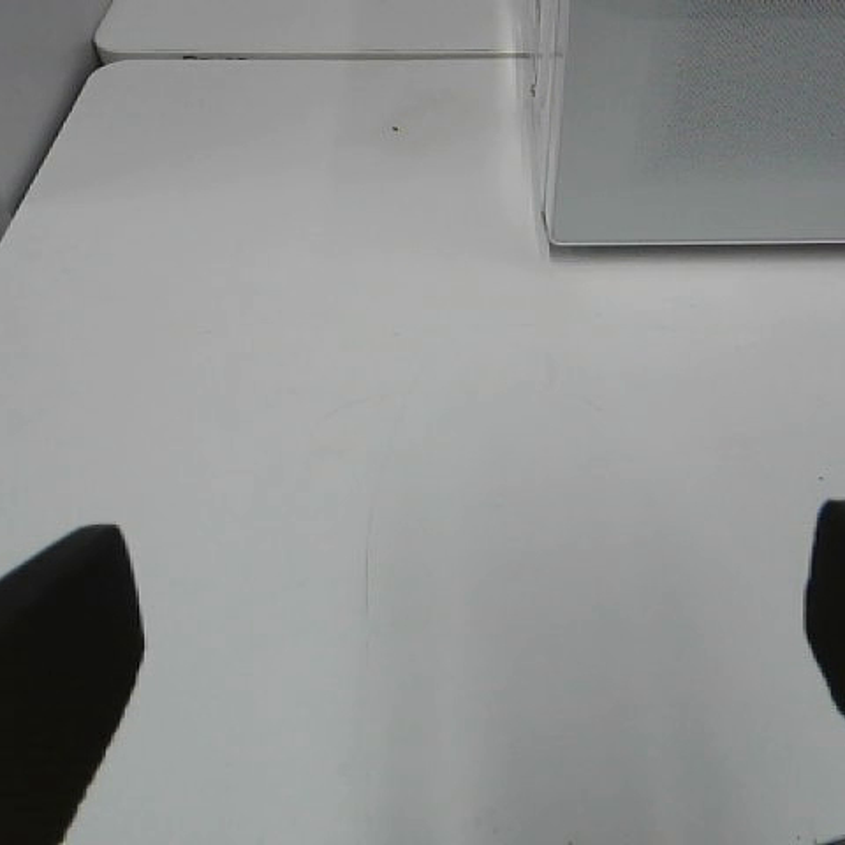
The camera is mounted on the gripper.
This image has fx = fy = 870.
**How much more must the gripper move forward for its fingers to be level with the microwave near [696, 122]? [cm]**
38.1

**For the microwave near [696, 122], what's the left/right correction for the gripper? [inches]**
right by 4.8

